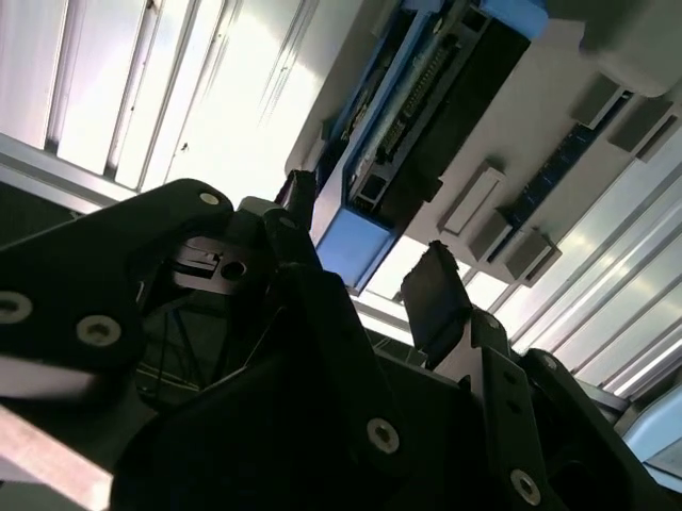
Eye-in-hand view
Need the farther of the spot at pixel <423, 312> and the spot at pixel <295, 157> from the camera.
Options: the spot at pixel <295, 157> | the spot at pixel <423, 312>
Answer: the spot at pixel <295, 157>
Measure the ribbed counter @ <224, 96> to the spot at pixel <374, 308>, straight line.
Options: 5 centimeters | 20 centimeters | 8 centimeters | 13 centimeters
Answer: 20 centimeters
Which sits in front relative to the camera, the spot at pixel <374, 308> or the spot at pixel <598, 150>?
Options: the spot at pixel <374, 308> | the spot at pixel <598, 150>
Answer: the spot at pixel <598, 150>
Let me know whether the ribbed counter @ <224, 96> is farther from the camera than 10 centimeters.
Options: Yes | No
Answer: Yes
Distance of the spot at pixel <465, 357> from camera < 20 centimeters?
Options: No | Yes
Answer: Yes
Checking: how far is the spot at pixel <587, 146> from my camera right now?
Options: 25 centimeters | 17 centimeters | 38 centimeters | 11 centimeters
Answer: 25 centimeters
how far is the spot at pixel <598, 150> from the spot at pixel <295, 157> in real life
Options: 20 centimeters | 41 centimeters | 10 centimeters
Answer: 20 centimeters
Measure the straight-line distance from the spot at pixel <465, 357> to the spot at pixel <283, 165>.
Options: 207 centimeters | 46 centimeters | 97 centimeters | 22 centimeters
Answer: 22 centimeters
